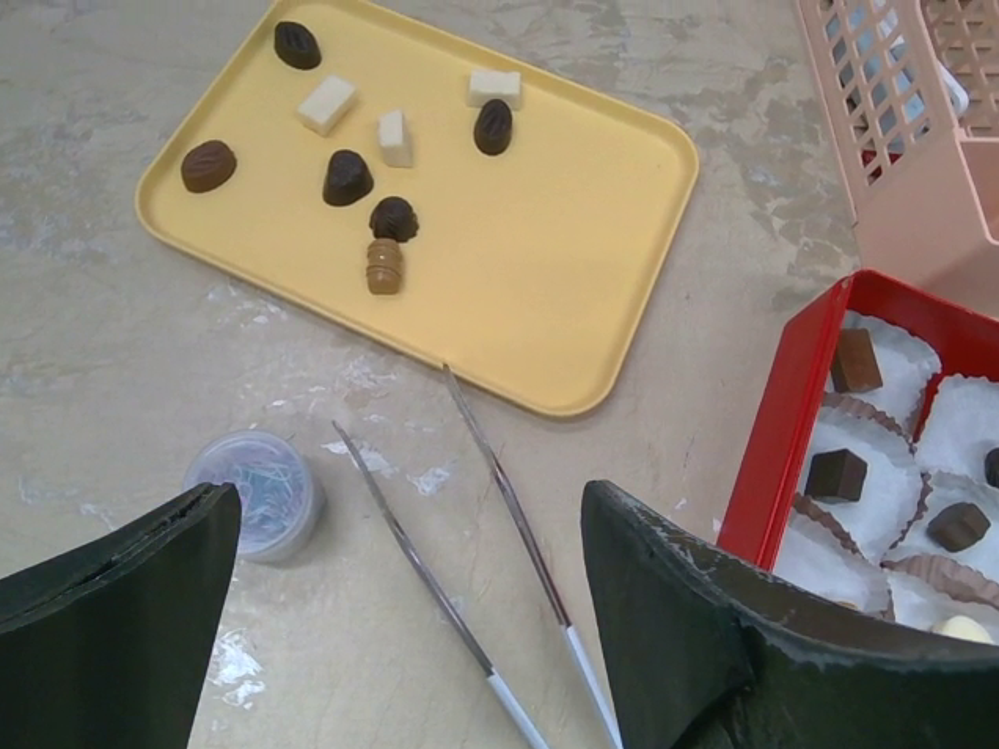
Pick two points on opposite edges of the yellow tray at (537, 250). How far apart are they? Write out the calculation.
Physical size ≈ 30.9 cm
Edge pixels: (198, 102), (652, 286)
Size in pixels = √((652 - 198)² + (286 - 102)²) = 490 px
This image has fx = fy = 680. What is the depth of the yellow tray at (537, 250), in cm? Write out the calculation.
Depth = focal length · physical size / size in pixels = 680 · 30.9 / 490 = 42.9 cm
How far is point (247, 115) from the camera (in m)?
0.438
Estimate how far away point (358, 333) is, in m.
0.389
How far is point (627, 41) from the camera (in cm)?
47.8
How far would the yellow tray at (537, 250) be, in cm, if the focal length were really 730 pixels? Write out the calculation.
Depth = focal length · physical size / size in pixels = 730 · 30.9 / 490 = 46.0 cm
